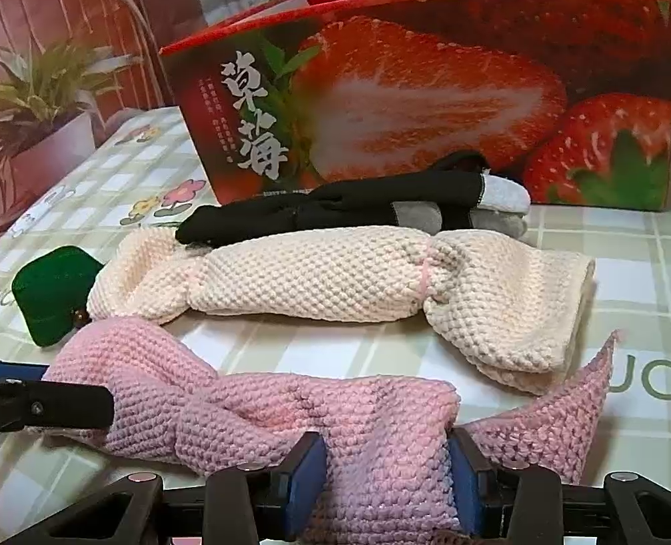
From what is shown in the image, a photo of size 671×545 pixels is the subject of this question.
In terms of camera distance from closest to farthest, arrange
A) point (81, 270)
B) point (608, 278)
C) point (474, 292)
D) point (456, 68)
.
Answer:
point (474, 292)
point (608, 278)
point (456, 68)
point (81, 270)

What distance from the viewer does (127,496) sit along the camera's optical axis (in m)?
0.08

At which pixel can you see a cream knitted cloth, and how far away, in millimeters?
(354, 277), 218 millimeters

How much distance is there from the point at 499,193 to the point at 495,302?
65mm

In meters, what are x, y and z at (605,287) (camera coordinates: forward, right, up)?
(0.209, 0.125, -0.005)

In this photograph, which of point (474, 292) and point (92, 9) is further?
point (92, 9)

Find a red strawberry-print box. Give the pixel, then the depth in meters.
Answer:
[440,84], 0.249 meters

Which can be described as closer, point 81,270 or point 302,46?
point 302,46

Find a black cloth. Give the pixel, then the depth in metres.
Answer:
[340,210], 0.255 metres

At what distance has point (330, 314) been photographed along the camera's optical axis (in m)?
0.23

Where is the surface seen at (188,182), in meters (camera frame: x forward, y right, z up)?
(0.429, -0.131, 0.082)

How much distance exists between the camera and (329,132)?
29.5 centimetres

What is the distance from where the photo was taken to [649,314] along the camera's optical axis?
18.8 cm

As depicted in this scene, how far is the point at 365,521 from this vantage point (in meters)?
0.11

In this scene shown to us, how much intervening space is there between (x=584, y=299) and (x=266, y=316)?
15.5 cm

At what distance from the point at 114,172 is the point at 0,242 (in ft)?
0.54

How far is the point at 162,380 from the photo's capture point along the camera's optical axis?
208 millimetres

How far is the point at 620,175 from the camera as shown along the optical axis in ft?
0.78

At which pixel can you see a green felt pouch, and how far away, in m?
(50,290), 0.273 m

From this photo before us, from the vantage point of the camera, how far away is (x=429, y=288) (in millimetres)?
208

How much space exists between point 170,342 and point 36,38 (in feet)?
2.03
